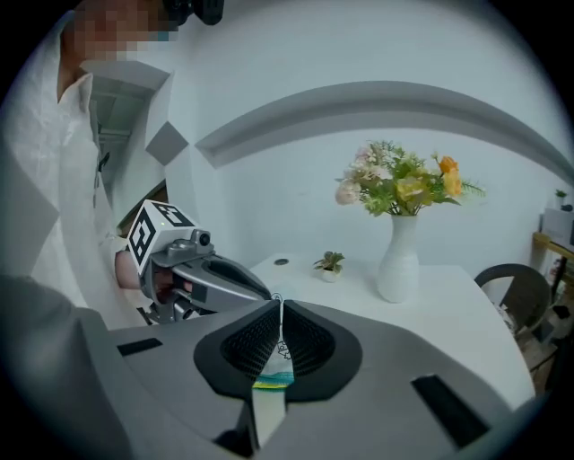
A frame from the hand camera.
[INFO] more distant of point 230,208 / point 392,137: point 230,208
[INFO] depth at point 336,173: 23.0 in
[INFO] point 298,228 or point 334,172 in front: point 334,172
[INFO] dist point 230,208 to point 392,137: 39.1 in
